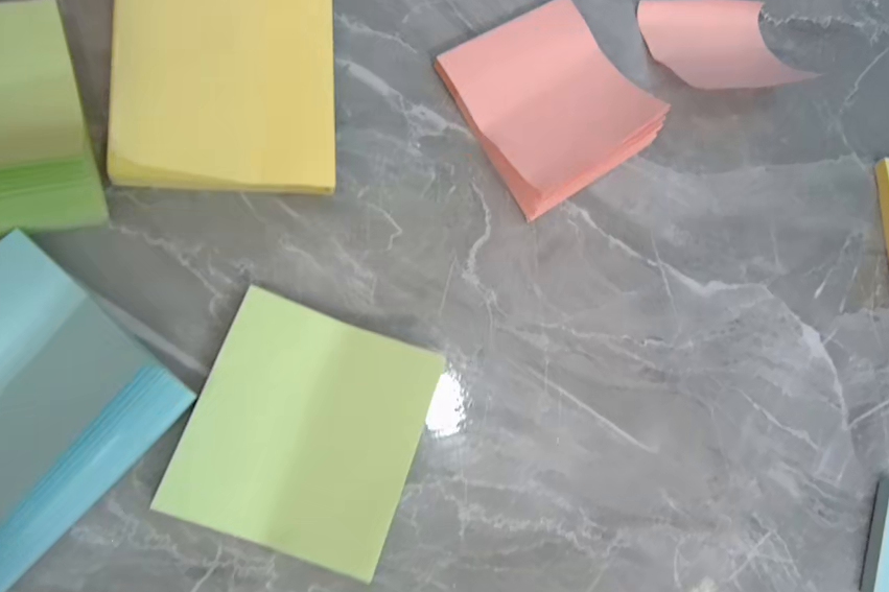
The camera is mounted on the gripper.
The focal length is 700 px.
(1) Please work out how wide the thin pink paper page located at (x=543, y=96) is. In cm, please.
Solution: Approx. 7.8 cm.
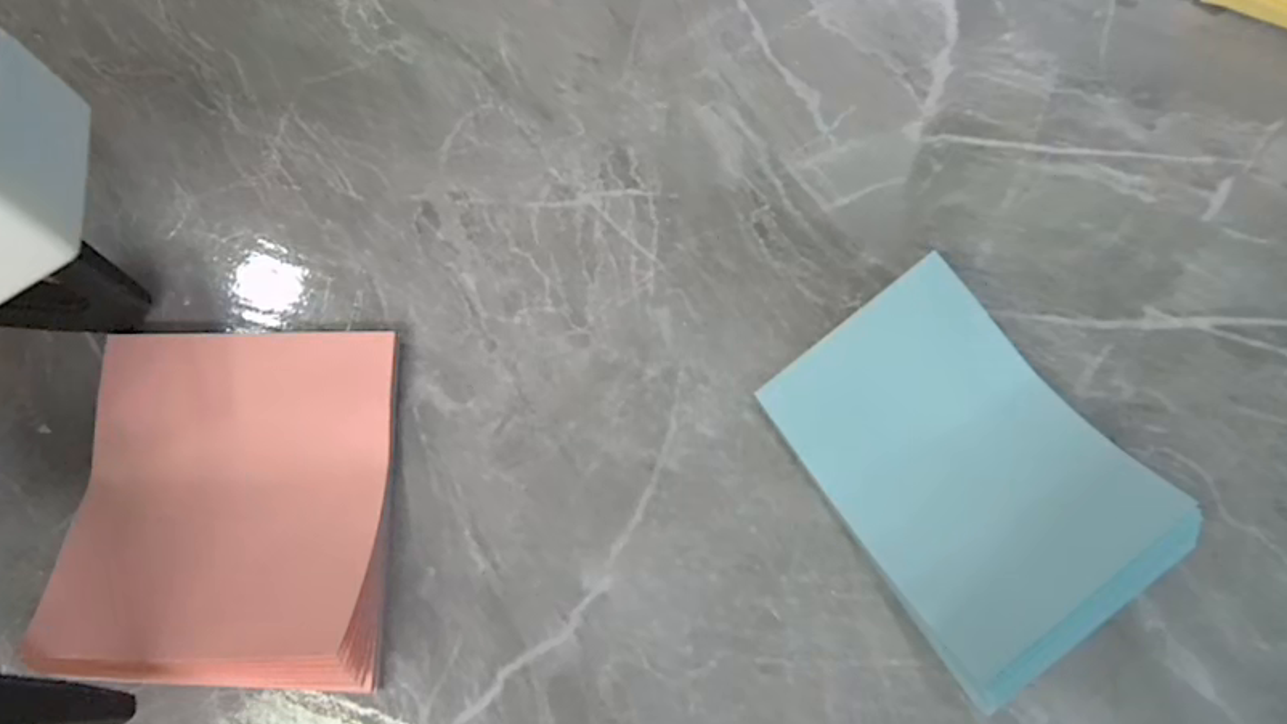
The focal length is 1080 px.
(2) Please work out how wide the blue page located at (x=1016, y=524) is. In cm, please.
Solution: Approx. 5.1 cm.
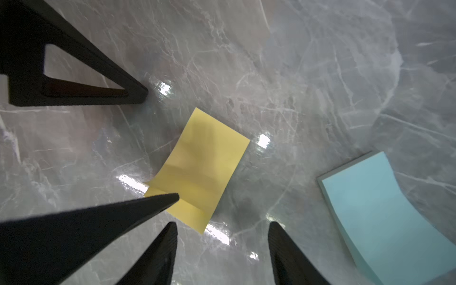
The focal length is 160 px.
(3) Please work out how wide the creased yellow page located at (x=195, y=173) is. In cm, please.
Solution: Approx. 5.1 cm.
